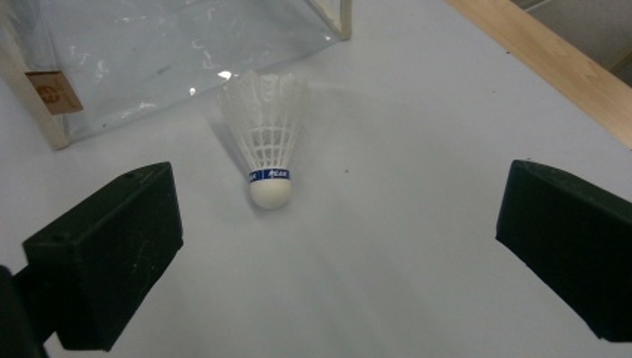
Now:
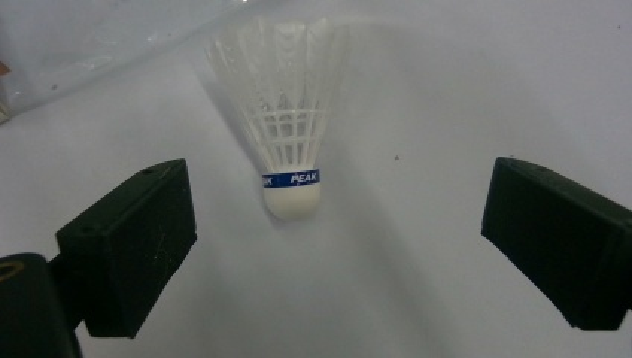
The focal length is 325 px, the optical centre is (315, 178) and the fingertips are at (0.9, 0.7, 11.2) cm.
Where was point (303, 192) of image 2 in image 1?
[277, 183]
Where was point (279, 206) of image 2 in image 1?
[260, 195]
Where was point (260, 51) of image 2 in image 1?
[250, 89]
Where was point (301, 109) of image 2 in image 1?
[276, 127]
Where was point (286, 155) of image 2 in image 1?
[266, 158]
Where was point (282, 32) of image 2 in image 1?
[265, 79]
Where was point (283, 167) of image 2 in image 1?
[263, 167]
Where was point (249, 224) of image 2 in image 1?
[237, 216]
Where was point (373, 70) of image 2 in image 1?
[329, 116]
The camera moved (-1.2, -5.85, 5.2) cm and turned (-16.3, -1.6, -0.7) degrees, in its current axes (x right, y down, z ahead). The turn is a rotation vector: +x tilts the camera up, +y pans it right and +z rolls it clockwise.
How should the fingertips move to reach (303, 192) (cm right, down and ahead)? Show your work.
Same point in image 1: (277, 183)
Lens distortion: small
Corrected for the turn = (277, 183) rotated by (16.3, 1.6, 0.7) degrees = (286, 88)
Shift in y = 88 - 192 = -104 px
Pixels from centre = 88 - 178 = -90 px
Depth = (focal length * move down - pixels from centre * move ahead) / shift = (325 * (-5.85) - (-90) * 5.2) / (-104) = (-1901.25 - (-468)) / (-104) = -1433.25 / (-104) = 13.8 cm
Right of the camera = (x - centre x) * depth / focal length = (303 - 315) * 13.8 / 325 = -0.5 cm
Down from the camera = (y - centre y) * depth / focal length = (192 - 178) * 13.8 / 325 = 0.6 cm
Offset = (right, down, depth) - fingertips = (-0.5, 0.6, 13.8) - (0.9, 0.7, 11.2) = (-1.4, -0.1, 2.6) cm
If I closed now, would that point be between the fingertips? no
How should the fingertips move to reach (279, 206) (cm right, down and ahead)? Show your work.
Same point in image 1: (260, 195)
Lens distortion: small
Corrected for the turn = (260, 195) rotated by (16.3, 1.6, 0.7) degrees = (268, 101)
Shift in y = 101 - 206 = -105 px
Pixels from centre = 101 - 178 = -77 px
Depth = (focal length * move down - pixels from centre * move ahead) / shift = (325 * (-5.85) - (-77) * 5.2) / (-105) = (-1901.25 - (-400.4)) / (-105) = -1500.85 / (-105) = 14.3 cm
Right of the camera = (x - centre x) * depth / focal length = (279 - 315) * 14.3 / 325 = -1.6 cm
Down from the camera = (y - centre y) * depth / focal length = (206 - 178) * 14.3 / 325 = 1.2 cm
Offset = (right, down, depth) - fingertips = (-1.6, 1.2, 14.3) - (0.9, 0.7, 11.2) = (-2.5, 0.5, 3.1) cm
If I closed now, would that point be between the fingertips? no
